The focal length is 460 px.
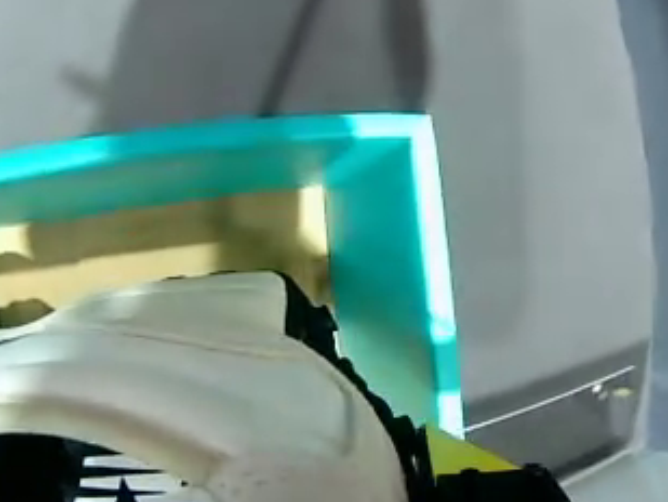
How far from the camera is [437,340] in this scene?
0.133 m

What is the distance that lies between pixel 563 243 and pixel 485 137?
9.8 centimetres

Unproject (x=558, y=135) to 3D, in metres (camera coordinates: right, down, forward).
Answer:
(0.161, -0.086, 0.298)

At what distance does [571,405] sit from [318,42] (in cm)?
32.3

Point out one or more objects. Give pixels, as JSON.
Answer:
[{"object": "shoe", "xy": [169, 394]}]

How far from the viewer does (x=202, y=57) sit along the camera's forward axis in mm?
245

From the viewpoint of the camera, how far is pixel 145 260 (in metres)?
0.243

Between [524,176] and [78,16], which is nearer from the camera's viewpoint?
[78,16]

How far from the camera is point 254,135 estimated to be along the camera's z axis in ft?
0.393

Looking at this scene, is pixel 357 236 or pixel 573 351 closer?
pixel 357 236

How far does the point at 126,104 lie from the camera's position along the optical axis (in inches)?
9.32

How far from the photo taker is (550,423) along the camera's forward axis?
1.011ft

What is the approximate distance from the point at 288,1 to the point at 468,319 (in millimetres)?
234

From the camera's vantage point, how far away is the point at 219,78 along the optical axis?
24.8cm

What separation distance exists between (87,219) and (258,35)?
0.473 feet

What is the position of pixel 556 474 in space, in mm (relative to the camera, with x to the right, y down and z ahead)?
(178, 188, 314)

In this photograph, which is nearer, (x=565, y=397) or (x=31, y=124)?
(x=31, y=124)

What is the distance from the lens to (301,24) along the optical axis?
0.255 meters
